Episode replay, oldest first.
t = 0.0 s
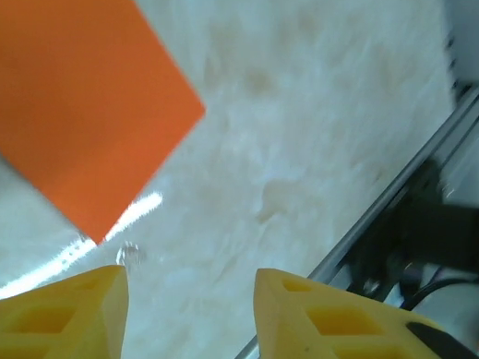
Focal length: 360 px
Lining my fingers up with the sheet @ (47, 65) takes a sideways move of 6 cm to the left.
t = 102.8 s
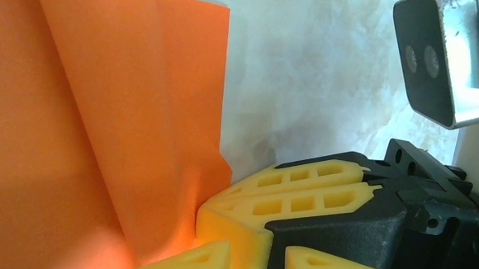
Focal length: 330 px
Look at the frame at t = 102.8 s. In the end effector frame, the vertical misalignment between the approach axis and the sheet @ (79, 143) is 3 cm up.
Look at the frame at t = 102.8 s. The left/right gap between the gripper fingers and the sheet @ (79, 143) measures 5 cm to the left.
